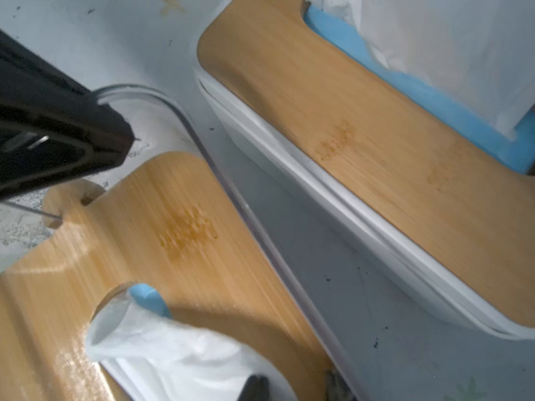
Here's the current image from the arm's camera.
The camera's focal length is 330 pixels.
Give me the in-plane correction for aiming the gripper at the bamboo slotted lid seen at [142, 251].
[A] 0.057 m left; 0.016 m up [B] 0.057 m right; 0.016 m up
Answer: A
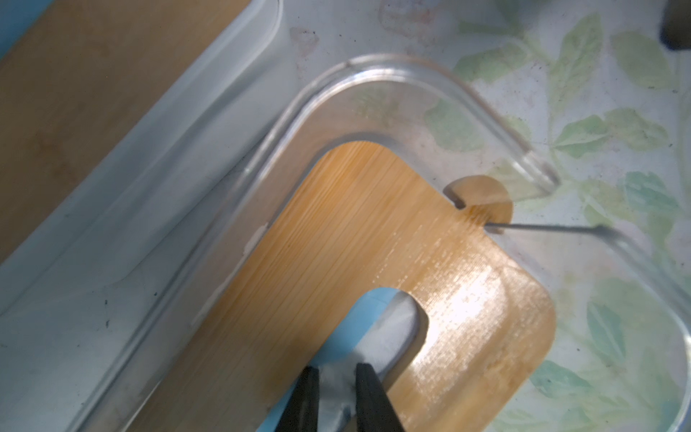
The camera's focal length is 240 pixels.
Give me the in-plane correction for aiming the gripper at the bamboo lid seen at [373, 231].
[A] 0.013 m right; 0.046 m down [B] 0.013 m right; 0.046 m up
Answer: B
